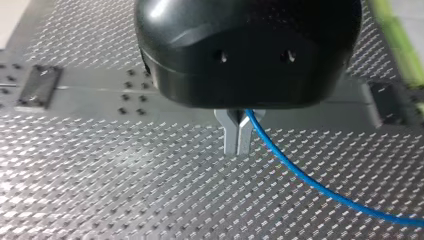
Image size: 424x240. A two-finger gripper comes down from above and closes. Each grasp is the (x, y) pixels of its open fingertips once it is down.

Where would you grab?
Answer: [[342, 225], [350, 195]]

